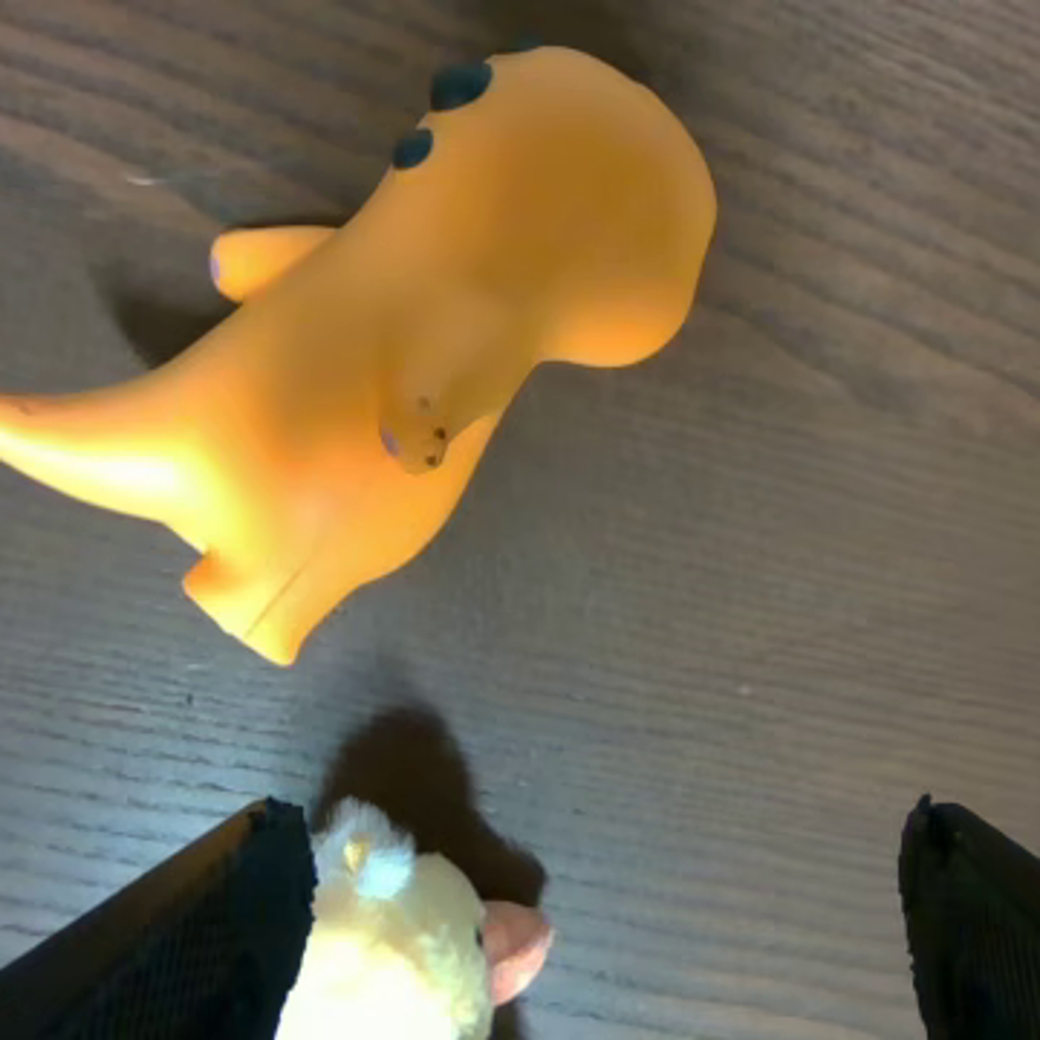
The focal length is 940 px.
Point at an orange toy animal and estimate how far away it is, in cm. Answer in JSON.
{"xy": [414, 345], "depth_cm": 16.2}
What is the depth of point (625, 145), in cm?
18.0
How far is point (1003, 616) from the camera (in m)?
0.27
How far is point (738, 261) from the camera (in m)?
0.25
